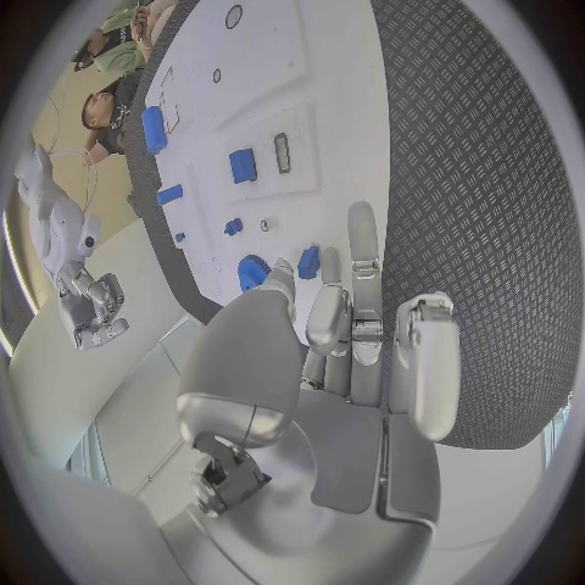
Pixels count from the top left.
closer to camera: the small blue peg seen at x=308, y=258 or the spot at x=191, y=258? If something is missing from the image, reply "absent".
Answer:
The small blue peg seen at x=308, y=258, it seems.
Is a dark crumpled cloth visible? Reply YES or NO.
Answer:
NO
